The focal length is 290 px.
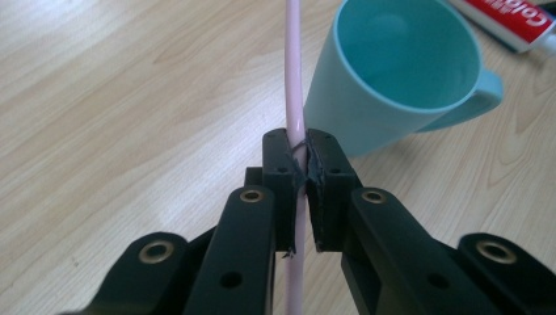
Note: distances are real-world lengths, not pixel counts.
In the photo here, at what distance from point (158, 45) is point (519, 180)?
1.136 ft

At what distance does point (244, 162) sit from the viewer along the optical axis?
224 mm

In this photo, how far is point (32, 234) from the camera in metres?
0.187

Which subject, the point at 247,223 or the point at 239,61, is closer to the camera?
the point at 247,223

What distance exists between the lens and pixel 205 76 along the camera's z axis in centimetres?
24.2

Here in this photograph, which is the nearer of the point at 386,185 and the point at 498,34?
the point at 386,185

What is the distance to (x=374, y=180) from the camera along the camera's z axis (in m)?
0.237

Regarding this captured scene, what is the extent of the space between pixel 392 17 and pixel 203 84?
0.498ft

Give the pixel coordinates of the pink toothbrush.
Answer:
[293,79]

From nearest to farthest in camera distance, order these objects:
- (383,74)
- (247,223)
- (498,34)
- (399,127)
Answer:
(247,223) < (399,127) < (383,74) < (498,34)

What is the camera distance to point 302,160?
0.359ft

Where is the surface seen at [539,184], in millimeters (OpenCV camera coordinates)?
(241, 25, 260)

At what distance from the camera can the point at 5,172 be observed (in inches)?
7.72

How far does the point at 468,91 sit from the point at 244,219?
0.149 metres

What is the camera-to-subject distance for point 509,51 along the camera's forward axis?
307mm

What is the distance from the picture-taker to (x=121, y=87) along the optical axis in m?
0.228

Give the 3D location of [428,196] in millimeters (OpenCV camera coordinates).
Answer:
(127, 33, 240)

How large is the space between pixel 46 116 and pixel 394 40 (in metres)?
0.263

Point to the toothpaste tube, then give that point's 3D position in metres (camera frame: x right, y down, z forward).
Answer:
(517,20), at (0.239, -0.137, 0.283)
